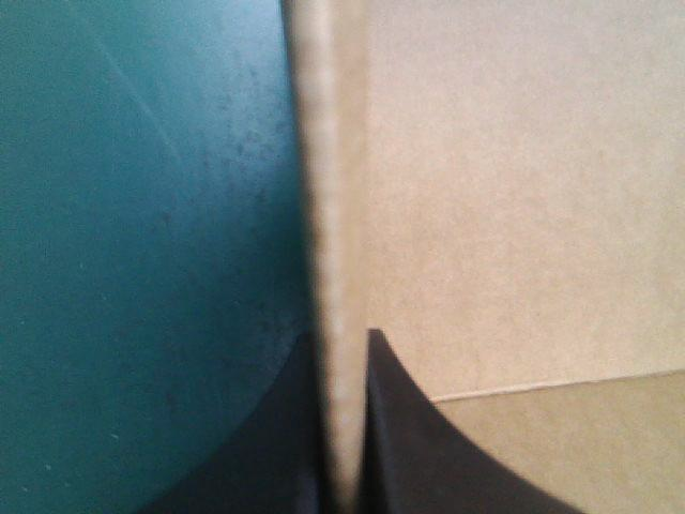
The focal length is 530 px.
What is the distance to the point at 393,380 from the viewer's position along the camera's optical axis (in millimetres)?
92

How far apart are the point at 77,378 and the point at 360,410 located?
0.514ft

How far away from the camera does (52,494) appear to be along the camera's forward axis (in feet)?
0.683

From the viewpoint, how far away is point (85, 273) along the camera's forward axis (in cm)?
19.5

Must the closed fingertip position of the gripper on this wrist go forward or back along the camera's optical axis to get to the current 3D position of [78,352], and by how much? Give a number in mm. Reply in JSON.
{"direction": "forward", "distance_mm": 81}

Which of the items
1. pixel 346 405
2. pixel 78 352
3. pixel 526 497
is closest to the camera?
pixel 526 497

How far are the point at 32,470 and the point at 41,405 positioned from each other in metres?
0.027

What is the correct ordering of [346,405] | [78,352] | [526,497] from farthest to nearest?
1. [78,352]
2. [346,405]
3. [526,497]

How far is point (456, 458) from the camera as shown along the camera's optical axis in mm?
69

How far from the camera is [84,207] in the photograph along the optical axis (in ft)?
0.626

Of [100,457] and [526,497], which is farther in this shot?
[100,457]

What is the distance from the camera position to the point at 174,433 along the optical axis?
21.0cm

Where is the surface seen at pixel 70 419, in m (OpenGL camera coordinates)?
(-0.103, -0.072, -0.205)

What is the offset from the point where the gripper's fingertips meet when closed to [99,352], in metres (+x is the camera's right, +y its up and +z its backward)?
(-0.092, -0.015, -0.081)

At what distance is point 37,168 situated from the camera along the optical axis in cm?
18.7

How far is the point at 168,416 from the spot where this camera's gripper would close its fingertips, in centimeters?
11.9

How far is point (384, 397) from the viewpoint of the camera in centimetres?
8.7

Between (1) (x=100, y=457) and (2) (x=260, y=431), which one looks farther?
(1) (x=100, y=457)

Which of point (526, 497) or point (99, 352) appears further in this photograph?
point (99, 352)

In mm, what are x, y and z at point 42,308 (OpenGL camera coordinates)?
(-109, -29, -196)

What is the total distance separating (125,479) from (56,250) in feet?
0.312

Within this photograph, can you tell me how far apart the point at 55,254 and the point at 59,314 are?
0.023m

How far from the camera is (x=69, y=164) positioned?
0.187 meters

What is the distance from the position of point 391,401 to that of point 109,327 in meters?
0.149

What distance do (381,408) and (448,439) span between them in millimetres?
12

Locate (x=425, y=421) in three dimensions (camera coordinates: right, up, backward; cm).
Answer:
(1.3, -2.9, -7.9)
